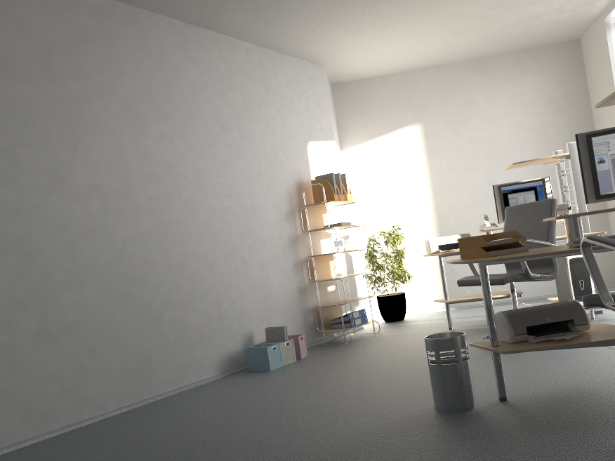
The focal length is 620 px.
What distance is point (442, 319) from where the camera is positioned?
6.77 m

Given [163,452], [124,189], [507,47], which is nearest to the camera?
[163,452]

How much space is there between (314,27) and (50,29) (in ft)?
8.23

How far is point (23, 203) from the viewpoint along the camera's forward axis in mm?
3832

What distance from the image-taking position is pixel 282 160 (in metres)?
6.18

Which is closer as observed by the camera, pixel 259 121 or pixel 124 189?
pixel 124 189

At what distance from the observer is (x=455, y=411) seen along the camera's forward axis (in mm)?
3081

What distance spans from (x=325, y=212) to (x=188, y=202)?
1922 millimetres

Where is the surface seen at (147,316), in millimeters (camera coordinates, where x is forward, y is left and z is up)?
(4500, 1170, -624)

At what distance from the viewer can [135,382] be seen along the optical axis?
14.2 ft

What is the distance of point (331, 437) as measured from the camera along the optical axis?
2938mm

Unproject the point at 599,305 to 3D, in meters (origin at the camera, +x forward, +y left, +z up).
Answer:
(2.52, -1.17, -0.30)

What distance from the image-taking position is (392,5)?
563 cm

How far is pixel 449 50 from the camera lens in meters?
7.22

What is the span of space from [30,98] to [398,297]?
451cm

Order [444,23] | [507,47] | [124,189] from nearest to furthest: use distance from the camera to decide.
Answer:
[124,189] → [444,23] → [507,47]

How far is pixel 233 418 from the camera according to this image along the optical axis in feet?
11.7

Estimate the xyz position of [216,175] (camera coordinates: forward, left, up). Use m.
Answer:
(5.34, 0.78, 0.47)

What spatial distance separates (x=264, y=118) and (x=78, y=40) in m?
2.07

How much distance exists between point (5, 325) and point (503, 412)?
9.21 feet

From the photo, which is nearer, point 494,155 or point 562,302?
point 562,302

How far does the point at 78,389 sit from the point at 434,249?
3.57 m

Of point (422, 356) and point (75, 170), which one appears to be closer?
point (75, 170)
